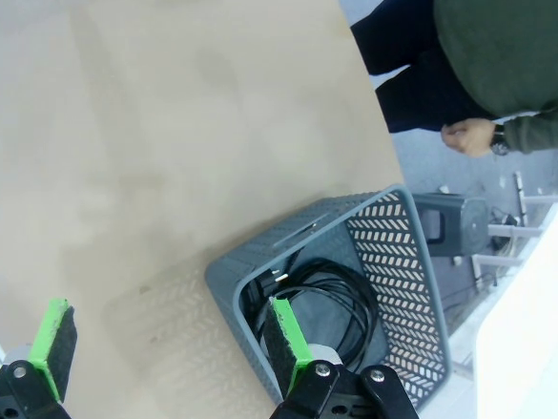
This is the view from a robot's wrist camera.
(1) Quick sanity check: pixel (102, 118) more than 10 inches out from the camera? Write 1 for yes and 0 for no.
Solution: 1
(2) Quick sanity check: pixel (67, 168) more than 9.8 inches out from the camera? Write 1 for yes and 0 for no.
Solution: 1
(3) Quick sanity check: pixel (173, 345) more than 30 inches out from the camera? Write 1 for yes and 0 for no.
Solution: 0
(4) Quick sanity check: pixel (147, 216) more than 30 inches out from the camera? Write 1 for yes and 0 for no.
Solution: 0
